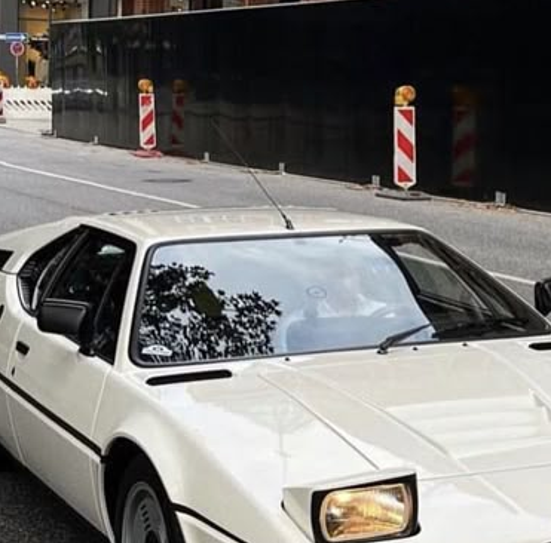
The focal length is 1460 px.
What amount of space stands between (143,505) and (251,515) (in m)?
0.65

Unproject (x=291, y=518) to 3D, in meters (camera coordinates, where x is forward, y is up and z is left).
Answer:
(3.59, -0.61, -0.04)

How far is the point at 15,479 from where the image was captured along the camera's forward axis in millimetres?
6228

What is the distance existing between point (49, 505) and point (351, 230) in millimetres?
1667

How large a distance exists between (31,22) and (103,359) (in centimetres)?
6167

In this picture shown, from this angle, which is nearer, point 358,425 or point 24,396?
point 358,425

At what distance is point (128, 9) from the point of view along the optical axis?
165 feet

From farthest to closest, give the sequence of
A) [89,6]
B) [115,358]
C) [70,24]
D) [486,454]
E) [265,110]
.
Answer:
[89,6]
[70,24]
[265,110]
[115,358]
[486,454]

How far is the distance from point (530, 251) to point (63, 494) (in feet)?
33.3

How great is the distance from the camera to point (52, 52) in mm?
35595

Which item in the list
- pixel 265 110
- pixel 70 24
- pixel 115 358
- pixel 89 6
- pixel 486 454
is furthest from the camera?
pixel 89 6

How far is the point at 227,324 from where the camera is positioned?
15.7 ft

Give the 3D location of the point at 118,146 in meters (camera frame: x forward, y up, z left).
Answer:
(31.46, 2.68, 3.35)

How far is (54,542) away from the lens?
5.37 m

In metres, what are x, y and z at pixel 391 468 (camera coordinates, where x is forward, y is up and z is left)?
(3.75, -0.51, -0.30)

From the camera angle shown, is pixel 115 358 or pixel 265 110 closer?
pixel 115 358

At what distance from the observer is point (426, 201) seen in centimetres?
2020

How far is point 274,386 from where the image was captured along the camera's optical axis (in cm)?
437

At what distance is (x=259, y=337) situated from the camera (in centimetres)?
475

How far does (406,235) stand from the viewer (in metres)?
5.40

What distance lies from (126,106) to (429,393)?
26.8 metres

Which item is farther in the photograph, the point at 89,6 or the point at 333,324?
the point at 89,6

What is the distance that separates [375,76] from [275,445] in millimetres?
18283
